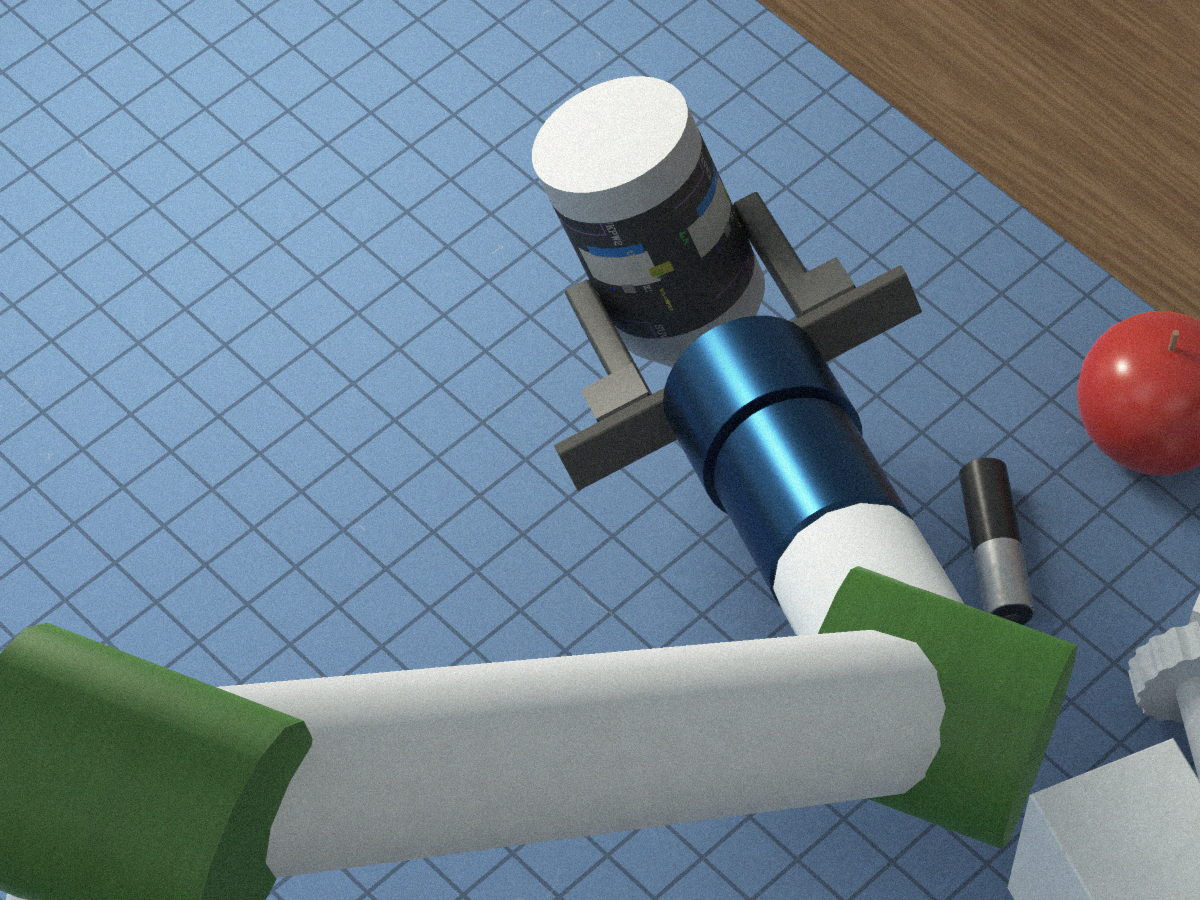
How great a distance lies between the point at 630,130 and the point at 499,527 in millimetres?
180

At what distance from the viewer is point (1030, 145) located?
247.7 cm

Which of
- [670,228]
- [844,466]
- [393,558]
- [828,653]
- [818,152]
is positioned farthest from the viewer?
[818,152]

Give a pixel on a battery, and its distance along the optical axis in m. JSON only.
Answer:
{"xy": [996, 540], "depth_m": 1.344}

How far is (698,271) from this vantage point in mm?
1278

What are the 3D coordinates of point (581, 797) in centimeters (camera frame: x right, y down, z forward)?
(-0.5, 9.5, 98.9)

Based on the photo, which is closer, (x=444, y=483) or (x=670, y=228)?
(x=670, y=228)

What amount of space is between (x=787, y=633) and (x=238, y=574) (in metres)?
0.20

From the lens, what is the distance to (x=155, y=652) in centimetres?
133.1

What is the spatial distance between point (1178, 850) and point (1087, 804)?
0.111 ft

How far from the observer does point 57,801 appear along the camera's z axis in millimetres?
882

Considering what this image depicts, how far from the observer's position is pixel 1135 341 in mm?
1350

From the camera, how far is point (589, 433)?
1.24 metres

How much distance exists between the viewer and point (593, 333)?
1278 millimetres

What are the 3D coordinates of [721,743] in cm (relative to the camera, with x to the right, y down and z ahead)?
(3.4, 8.3, 102.3)

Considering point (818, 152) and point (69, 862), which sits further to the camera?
point (818, 152)

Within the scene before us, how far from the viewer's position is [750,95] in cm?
148.5

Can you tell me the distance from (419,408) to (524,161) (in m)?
0.13
